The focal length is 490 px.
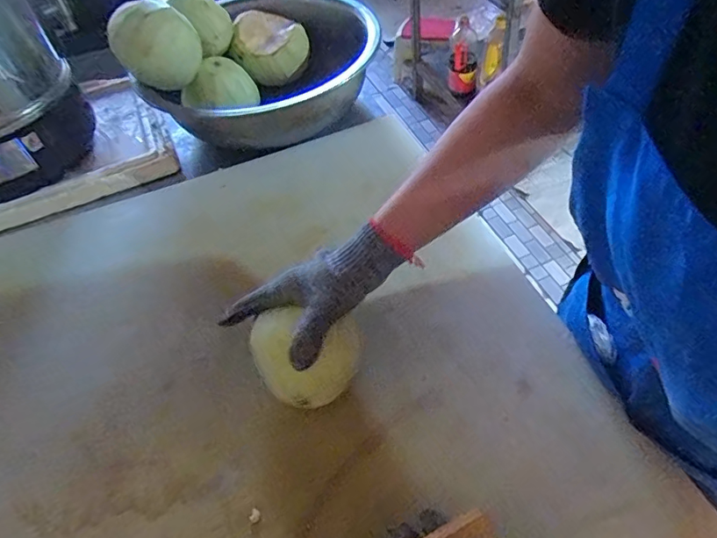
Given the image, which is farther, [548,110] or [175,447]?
[175,447]

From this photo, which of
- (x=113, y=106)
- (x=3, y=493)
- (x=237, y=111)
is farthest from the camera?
(x=113, y=106)

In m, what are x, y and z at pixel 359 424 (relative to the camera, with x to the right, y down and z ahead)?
(0.002, 0.149, 0.484)

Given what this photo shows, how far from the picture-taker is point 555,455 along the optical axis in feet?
1.43

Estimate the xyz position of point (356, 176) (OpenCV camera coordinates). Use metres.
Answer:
(-0.002, -0.132, 0.702)

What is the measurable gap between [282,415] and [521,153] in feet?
1.08

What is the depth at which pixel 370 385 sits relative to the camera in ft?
1.66

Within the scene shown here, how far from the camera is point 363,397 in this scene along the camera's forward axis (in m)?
0.50

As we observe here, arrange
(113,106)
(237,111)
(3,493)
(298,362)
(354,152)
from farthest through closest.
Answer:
(113,106) → (354,152) → (237,111) → (3,493) → (298,362)

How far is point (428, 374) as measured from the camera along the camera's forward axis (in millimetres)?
509

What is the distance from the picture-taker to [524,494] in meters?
0.42

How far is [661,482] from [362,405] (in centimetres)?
26.6

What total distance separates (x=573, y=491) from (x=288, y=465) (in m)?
0.25

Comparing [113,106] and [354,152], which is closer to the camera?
[354,152]

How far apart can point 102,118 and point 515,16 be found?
40.74 inches

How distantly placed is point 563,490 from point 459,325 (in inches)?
7.20

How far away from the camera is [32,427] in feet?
1.70

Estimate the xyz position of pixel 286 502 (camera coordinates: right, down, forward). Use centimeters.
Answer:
(-6.1, 20.2, 44.4)

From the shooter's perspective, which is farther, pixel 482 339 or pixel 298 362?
pixel 482 339

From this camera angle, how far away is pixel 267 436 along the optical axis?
483 millimetres

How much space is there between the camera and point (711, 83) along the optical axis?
7.31 inches

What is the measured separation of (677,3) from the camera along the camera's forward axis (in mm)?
185

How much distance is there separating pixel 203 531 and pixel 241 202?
16.12 inches
